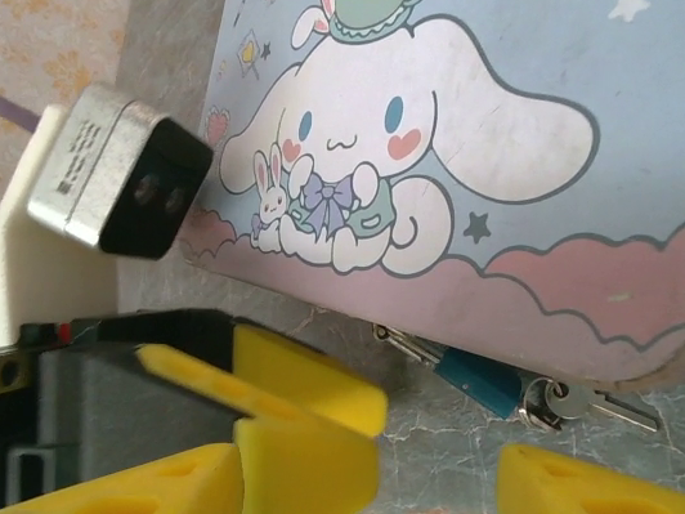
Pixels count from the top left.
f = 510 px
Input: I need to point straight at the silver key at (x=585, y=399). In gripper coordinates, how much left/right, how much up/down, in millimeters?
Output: Right 62 millimeters; down 22 millimeters
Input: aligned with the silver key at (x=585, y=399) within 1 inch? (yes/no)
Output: No
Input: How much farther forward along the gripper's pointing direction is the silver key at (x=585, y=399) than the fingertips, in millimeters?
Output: Around 46 millimeters
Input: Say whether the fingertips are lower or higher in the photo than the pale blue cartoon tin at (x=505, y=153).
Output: Lower
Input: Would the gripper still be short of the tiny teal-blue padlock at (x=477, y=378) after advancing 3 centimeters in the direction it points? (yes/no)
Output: Yes
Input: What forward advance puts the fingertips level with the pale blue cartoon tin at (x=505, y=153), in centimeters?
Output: Around 2.3 centimeters
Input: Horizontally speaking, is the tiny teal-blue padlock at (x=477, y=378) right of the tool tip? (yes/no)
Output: Yes
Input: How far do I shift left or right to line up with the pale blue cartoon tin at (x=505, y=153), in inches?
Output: Right 1.0 inches
